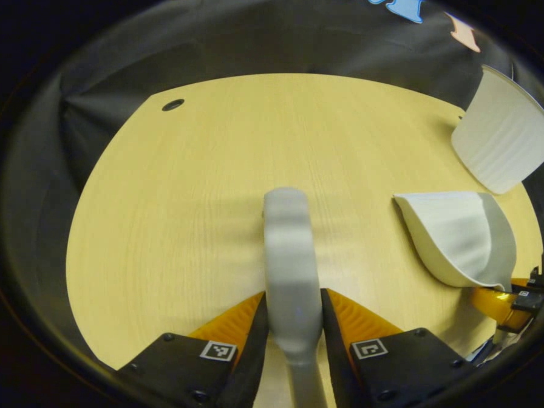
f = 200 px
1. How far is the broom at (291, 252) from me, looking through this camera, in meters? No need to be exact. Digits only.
0.13
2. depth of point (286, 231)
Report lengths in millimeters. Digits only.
138
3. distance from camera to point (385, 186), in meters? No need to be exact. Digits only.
0.19
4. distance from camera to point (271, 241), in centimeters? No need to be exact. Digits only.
13
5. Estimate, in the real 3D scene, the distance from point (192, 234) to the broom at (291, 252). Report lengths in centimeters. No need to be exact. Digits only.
10
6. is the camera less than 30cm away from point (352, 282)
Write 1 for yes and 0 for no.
1
